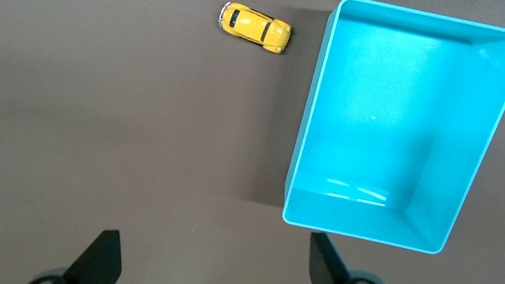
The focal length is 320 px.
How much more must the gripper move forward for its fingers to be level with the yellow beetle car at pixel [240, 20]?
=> 33.1 cm
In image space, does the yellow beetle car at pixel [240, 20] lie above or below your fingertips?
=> Above
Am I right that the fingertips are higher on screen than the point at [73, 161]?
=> No
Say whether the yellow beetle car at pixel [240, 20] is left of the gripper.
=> No
